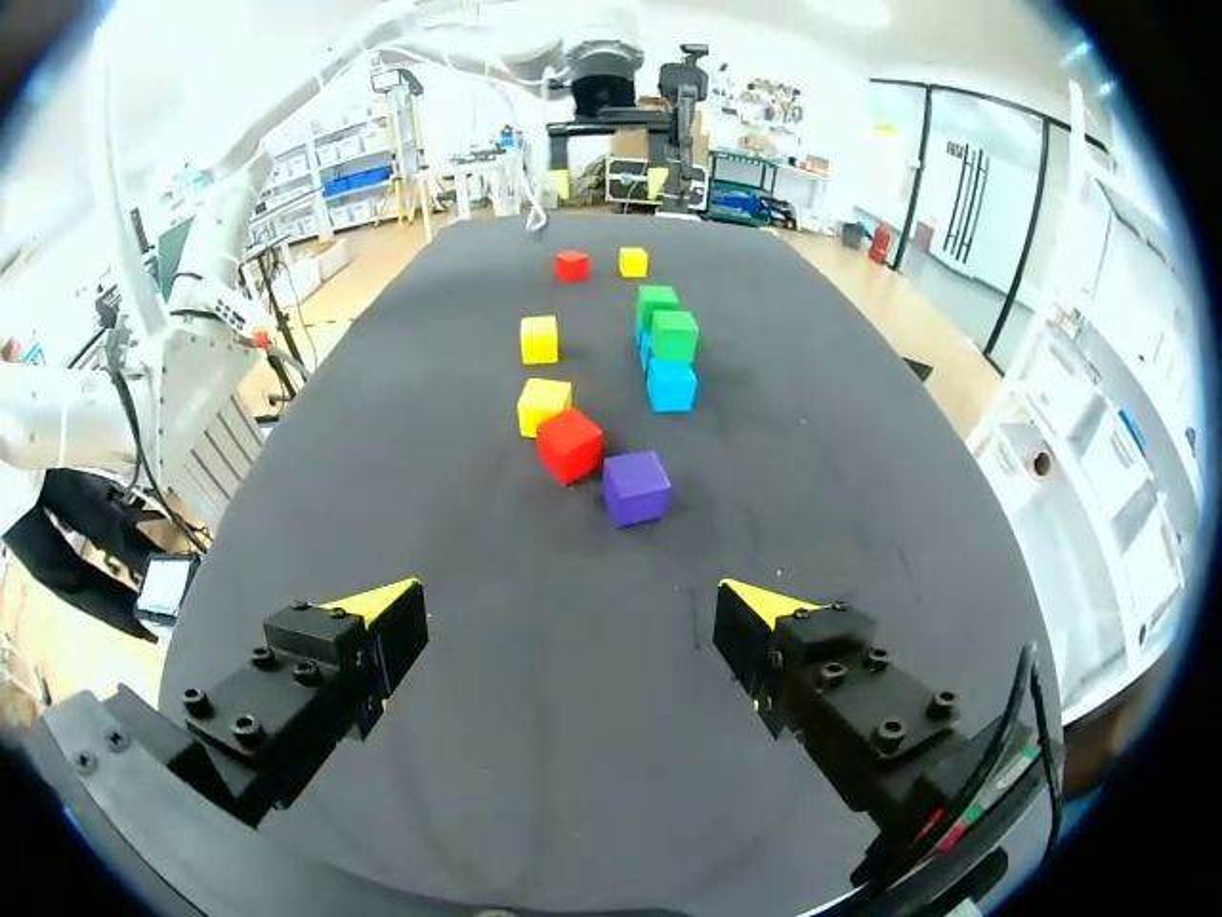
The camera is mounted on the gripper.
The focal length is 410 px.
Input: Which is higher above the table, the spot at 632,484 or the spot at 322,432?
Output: The spot at 632,484.
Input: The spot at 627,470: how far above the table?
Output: 2.9 cm.
